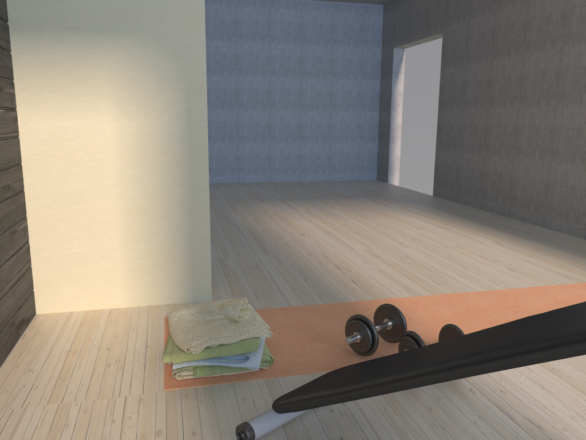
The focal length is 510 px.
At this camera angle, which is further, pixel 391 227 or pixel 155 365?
pixel 391 227

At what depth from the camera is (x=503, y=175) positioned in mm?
5305

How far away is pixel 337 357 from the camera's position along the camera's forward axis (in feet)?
6.93

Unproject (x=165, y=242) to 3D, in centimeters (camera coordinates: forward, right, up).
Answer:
(265, -67, -12)

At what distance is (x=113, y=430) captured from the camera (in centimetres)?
161

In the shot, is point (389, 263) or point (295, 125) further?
point (295, 125)

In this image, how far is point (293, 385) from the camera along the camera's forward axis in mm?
1890

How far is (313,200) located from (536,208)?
2.51 meters

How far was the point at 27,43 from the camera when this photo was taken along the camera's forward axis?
233 centimetres

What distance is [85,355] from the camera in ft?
6.95

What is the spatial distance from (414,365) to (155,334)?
1.47 m

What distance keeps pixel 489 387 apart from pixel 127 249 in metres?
1.80

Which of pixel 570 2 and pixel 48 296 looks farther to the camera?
pixel 570 2

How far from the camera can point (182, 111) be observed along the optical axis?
2.55m

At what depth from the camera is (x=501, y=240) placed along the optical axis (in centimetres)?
424

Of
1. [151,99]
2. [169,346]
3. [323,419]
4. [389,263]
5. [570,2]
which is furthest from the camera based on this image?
[570,2]

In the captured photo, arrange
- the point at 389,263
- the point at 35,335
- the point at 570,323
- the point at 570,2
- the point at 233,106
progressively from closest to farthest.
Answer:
the point at 570,323, the point at 35,335, the point at 389,263, the point at 570,2, the point at 233,106

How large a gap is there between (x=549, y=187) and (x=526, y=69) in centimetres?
119

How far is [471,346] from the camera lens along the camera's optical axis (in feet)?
3.76

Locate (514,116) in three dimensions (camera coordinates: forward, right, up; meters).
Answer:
(5.09, 2.23, 1.04)

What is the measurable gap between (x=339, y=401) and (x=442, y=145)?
5.61 meters

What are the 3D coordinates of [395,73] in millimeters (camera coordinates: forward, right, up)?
(7787, 1576, 2252)

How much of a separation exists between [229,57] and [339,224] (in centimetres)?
395
